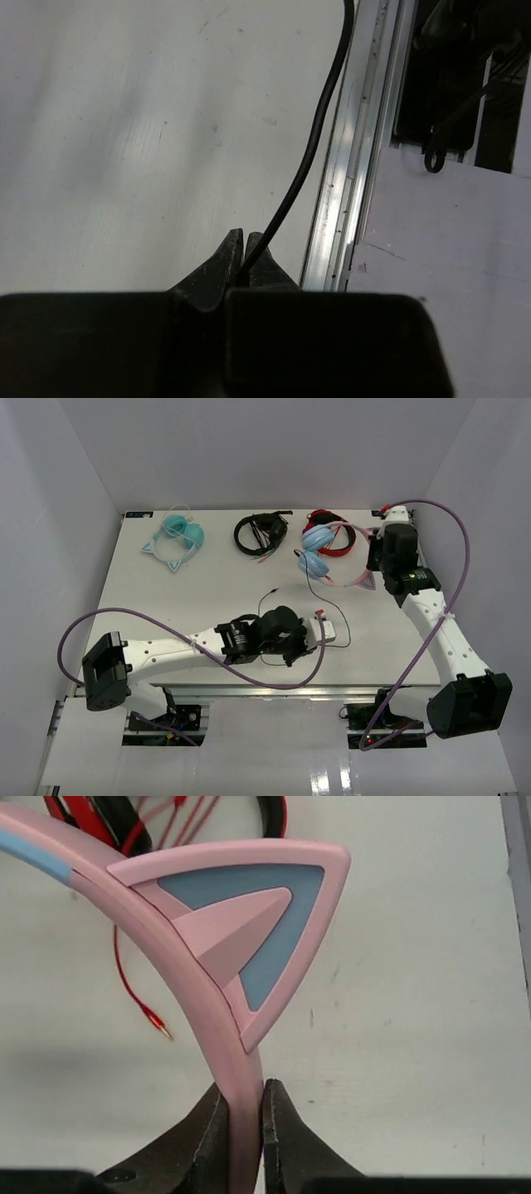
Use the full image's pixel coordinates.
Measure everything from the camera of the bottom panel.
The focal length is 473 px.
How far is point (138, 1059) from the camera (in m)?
0.379
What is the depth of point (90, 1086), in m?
0.374
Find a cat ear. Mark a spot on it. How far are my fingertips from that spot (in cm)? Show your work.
Where the fingertips would meet: pixel (249, 1092), depth: about 14.9 cm
Cat ear: pixel (258, 927), depth: about 10.6 cm
Forward = object depth - fingertip depth = 10.6 - 14.9 = -4.3 cm
Right of the fingertips: about 0.4 cm
Down from the fingertips: about -4.2 cm
Distance = sqrt(forward^2 + right^2 + down^2) = sqrt((-4.3)^2 + 0.4^2 + (-4.2)^2) = 6.0 cm
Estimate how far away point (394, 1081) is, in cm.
38.2
